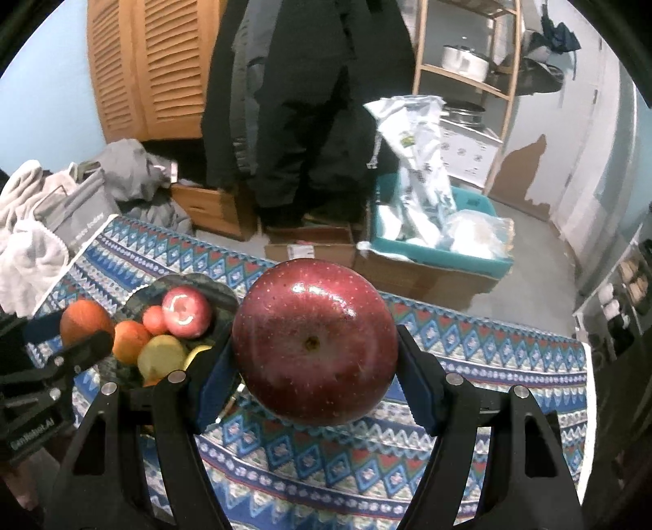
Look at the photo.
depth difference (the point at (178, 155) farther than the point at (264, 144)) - 38 cm
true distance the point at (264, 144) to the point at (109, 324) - 48 cm
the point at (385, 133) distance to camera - 42 cm
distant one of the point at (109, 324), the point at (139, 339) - the point at (139, 339)
